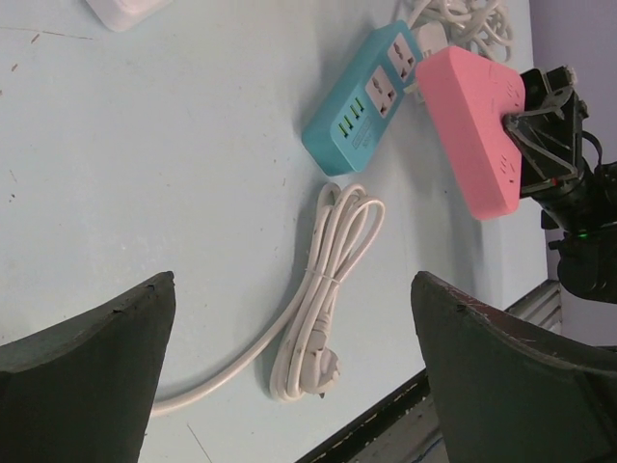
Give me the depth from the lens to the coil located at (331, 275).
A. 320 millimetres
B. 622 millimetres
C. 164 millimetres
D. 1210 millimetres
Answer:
A
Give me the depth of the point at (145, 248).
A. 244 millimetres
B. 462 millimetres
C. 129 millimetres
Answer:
A
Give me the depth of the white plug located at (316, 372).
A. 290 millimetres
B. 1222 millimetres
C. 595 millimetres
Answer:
A
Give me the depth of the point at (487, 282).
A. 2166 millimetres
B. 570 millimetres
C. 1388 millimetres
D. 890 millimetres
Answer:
B
